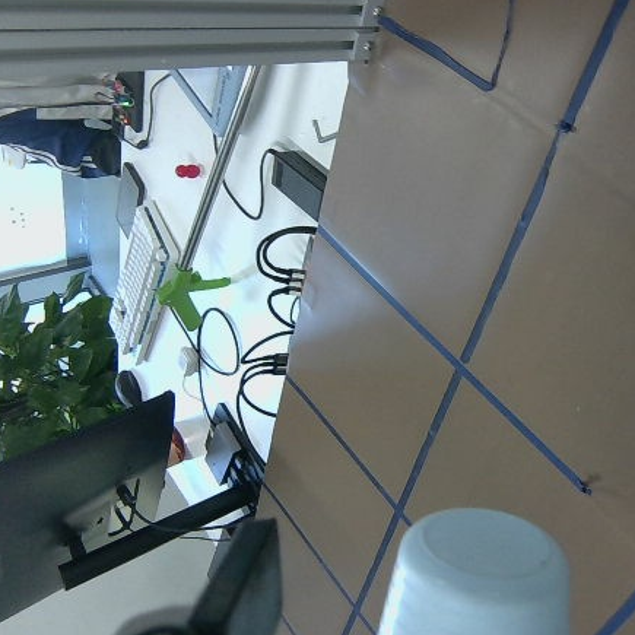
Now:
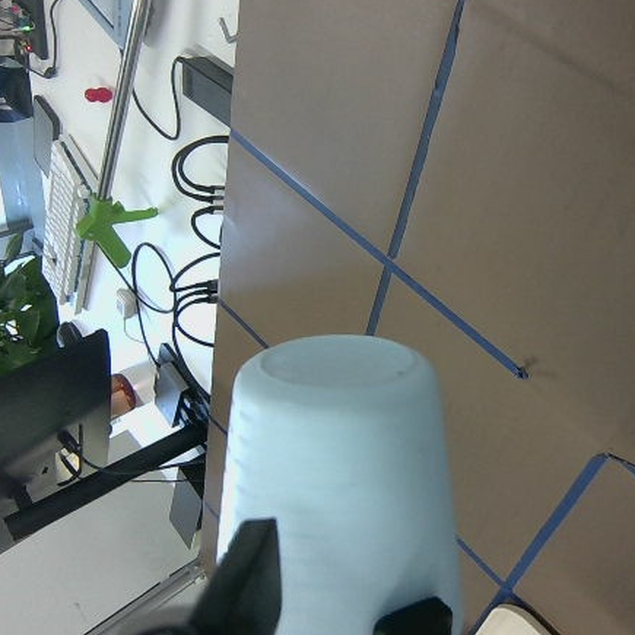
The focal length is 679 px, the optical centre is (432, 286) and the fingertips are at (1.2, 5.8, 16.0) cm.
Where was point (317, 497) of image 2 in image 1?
out of view
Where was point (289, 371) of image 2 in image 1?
[447, 551]
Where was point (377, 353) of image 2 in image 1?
[519, 538]
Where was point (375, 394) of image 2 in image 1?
[523, 588]
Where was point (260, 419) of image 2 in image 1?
[423, 592]
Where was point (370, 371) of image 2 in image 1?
[516, 559]
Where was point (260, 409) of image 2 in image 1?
[423, 583]
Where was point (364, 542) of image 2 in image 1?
out of view
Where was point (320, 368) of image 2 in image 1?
[472, 555]
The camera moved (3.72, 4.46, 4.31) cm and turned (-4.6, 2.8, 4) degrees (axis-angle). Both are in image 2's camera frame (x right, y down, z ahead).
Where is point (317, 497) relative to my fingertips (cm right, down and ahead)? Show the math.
Match in image 1: out of view, so can't triangulate
Estimated depth: about 17.3 cm
Right of the camera = (x - centre x) * depth / focal length = (317 - 432) * 17.3 / 679 = -2.9 cm
Down from the camera = (y - centre y) * depth / focal length = (497 - 286) * 17.3 / 679 = 5.4 cm
Offset = (right, down, depth) - fingertips = (-2.9, 5.4, 17.3) - (1.2, 5.8, 16.0) = (-4.1, -0.4, 1.3) cm
Would closing now pinch that exact spot? maybe
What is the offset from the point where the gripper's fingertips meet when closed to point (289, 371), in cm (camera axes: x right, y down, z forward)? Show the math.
Match in image 1: (447, 551)
Lens distortion: small
Corrected for the turn = (447, 551) rotated by (4.6, -2.8, -4) degrees = (430, 489)
Parallax in x = 430 - 289 = 141 px
Pixels from centre = 430 - 432 = -2 px
Depth = (focal length * move right - pixels from centre * move ahead) / parallax = (679 * 3.72 - (-2) * 4.31) / 141 = (2525.88 - (-8.62)) / 141 = 2534.5 / 141 = 18.0 cm
Right of the camera = (x - centre x) * depth / focal length = (289 - 432) * 18.0 / 679 = -3.8 cm
Down from the camera = (y - centre y) * depth / focal length = (371 - 286) * 18.0 / 679 = 2.3 cm
Offset = (right, down, depth) - fingertips = (-3.8, 2.3, 18.0) - (1.2, 5.8, 16.0) = (-5.0, -3.5, 2.0) cm
Would closing now pinch that exact spot? no
